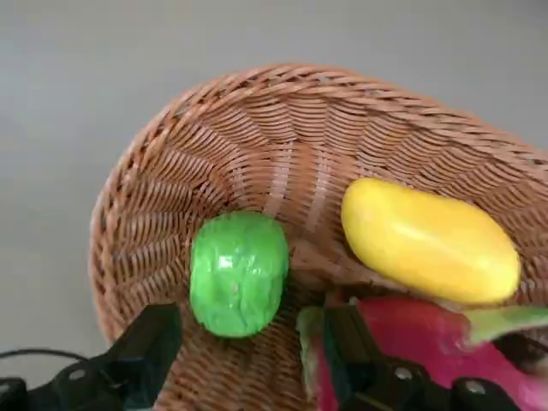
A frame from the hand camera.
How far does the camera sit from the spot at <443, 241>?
19.2 centimetres.
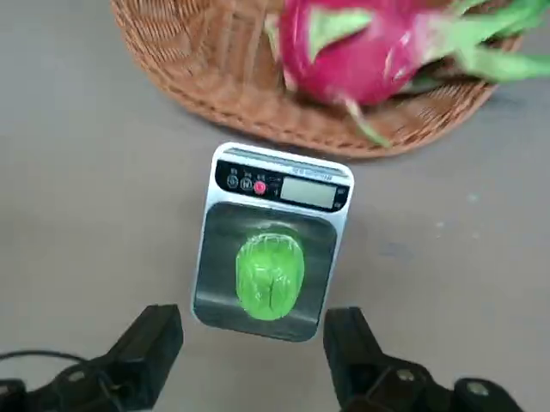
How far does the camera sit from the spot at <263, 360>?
40.5 centimetres.
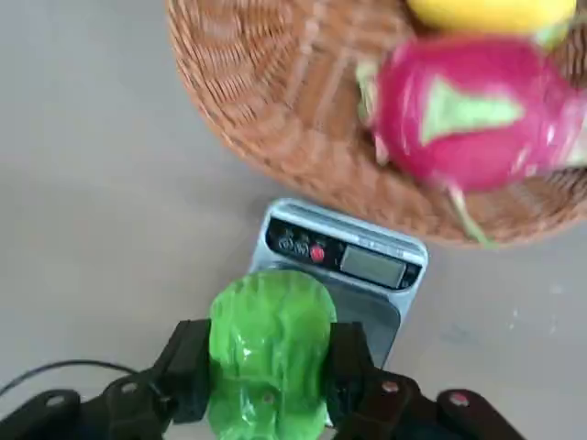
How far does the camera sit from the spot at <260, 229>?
32.8 centimetres.
